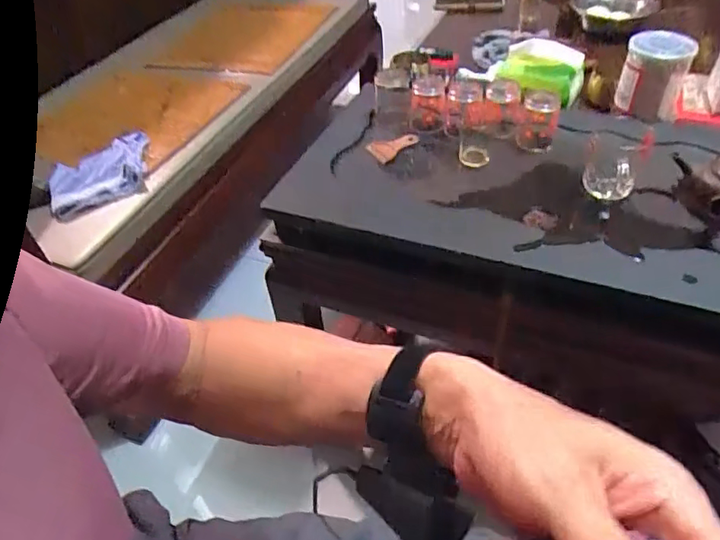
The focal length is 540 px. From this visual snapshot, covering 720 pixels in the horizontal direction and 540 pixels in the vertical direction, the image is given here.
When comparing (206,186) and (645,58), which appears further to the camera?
(206,186)

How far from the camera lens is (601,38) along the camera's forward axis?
1.135m

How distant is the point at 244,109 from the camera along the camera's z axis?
4.172 feet

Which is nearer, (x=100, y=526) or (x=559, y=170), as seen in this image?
(x=100, y=526)

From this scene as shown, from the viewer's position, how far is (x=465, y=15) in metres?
1.124

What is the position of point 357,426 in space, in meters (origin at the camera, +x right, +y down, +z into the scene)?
(-0.002, 0.089, 0.303)

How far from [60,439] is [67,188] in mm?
825

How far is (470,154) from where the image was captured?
715mm

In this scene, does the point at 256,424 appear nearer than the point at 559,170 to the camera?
Yes

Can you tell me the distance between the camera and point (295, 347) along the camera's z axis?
1.126ft

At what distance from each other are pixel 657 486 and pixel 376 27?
4.749ft

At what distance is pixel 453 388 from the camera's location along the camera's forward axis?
0.256m

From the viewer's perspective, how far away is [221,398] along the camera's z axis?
1.148 feet

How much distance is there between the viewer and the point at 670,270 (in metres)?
0.565

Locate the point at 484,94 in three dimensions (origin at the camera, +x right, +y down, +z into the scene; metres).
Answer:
(0.172, -0.243, 0.741)

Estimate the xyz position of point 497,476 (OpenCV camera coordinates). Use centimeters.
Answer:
(5.5, 8.2, 21.4)

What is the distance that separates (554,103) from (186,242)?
3.275 ft

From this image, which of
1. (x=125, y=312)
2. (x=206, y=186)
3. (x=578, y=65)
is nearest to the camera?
(x=125, y=312)

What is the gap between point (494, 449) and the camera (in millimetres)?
218

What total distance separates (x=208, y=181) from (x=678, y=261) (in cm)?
109.3

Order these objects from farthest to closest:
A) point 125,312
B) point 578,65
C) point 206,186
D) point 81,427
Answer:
point 206,186
point 578,65
point 125,312
point 81,427

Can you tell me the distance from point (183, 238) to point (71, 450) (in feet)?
3.852

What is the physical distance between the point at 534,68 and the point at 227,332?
2.288 feet
